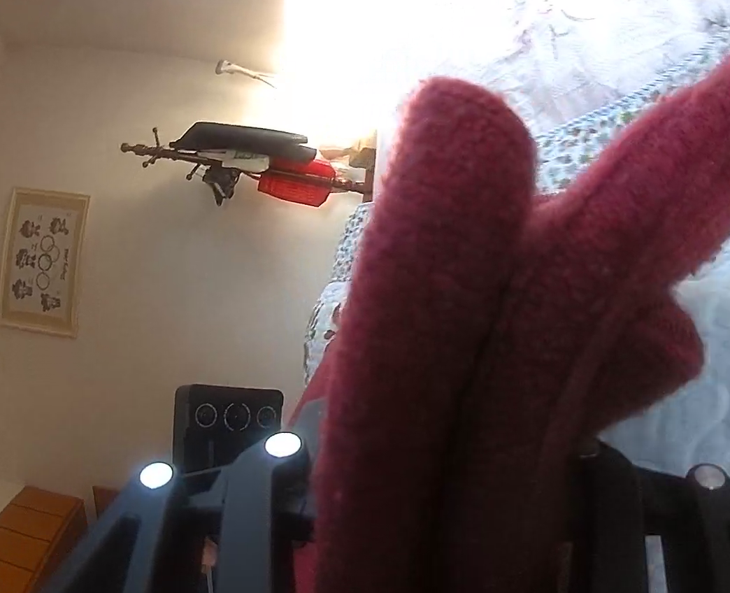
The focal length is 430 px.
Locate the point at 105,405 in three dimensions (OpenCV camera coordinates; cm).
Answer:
(-163.4, 69.5, 226.0)

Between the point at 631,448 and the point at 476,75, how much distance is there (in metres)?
0.872

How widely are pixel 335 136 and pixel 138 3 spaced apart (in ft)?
5.234

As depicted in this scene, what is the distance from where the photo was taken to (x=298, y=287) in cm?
267.6

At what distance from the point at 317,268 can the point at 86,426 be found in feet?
6.134

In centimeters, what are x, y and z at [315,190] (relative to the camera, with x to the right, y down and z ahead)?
(-30.7, -63.0, 252.9)

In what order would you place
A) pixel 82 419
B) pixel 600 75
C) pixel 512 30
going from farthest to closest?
pixel 82 419, pixel 512 30, pixel 600 75

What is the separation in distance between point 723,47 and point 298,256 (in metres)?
2.513

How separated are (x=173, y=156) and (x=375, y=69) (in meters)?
1.333

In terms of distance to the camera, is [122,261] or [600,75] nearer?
[600,75]

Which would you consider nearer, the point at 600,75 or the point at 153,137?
the point at 600,75

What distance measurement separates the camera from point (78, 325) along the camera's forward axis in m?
2.213

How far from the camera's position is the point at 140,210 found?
2.356 meters

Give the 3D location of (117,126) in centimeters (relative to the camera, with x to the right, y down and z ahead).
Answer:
(-164.7, -102.4, 227.6)

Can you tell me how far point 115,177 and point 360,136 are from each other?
163.7 cm

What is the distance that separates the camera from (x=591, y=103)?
0.518 m

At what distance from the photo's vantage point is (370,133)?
8.867 feet

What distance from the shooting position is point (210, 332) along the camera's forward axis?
8.206 ft

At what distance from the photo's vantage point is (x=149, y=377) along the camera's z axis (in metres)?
2.366

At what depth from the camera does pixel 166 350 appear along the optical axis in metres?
2.408

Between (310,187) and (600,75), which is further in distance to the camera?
(310,187)

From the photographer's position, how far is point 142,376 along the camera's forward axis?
7.703 feet

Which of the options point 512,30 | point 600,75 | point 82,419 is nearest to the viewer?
point 600,75
